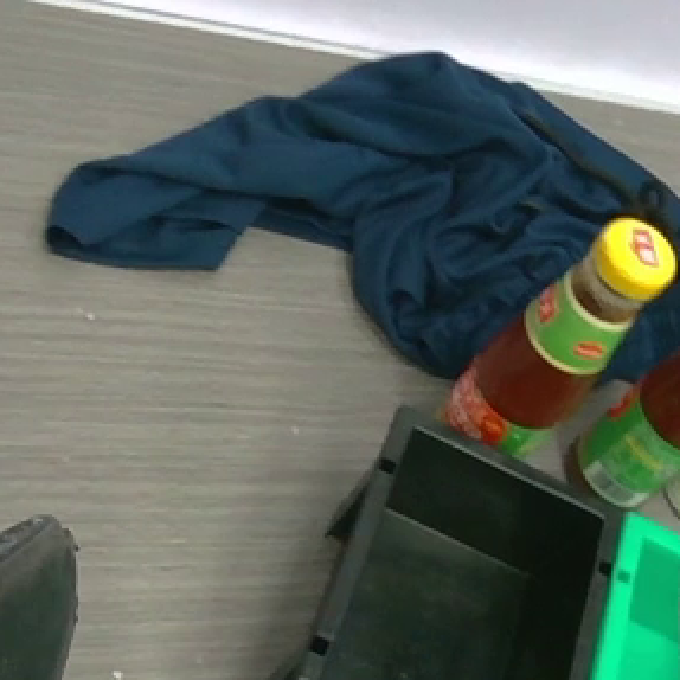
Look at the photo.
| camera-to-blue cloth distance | 61 centimetres. |
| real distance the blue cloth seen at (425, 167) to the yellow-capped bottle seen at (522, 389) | 20 centimetres. |
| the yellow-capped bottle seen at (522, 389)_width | 4 centimetres. |
